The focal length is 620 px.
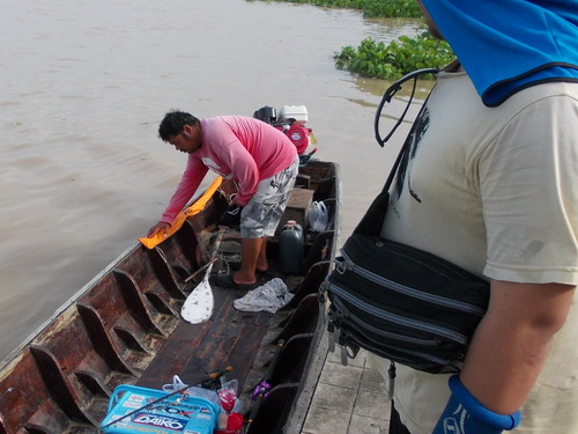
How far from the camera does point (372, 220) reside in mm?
1585

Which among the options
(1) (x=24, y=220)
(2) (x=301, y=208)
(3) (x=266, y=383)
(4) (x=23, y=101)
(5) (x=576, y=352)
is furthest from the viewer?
(4) (x=23, y=101)

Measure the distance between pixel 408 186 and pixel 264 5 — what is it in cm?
4234

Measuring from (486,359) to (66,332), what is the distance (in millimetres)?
3296

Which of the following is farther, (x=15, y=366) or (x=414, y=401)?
(x=15, y=366)

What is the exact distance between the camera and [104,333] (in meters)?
4.13

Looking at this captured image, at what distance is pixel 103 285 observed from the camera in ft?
14.5

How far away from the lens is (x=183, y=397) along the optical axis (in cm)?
327

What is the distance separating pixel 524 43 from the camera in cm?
117

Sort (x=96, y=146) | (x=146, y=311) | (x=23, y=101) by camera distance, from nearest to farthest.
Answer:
1. (x=146, y=311)
2. (x=96, y=146)
3. (x=23, y=101)

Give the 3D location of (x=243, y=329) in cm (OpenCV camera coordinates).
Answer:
(-37, 90, 495)

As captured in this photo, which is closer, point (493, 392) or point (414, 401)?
point (493, 392)

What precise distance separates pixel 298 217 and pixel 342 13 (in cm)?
3243

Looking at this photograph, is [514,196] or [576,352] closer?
[514,196]

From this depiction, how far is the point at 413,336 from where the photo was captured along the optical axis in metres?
1.38

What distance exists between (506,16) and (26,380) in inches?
129

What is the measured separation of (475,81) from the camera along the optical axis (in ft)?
3.92

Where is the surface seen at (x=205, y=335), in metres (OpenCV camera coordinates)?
(-0.66, 0.93, 4.85)

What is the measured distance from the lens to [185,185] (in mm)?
5303

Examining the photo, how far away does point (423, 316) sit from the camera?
1.36 m

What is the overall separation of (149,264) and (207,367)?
1167 mm

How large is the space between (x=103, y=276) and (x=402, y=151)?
3.30m

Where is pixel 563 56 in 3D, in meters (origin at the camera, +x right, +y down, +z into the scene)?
(0.50, -0.29, 1.16)
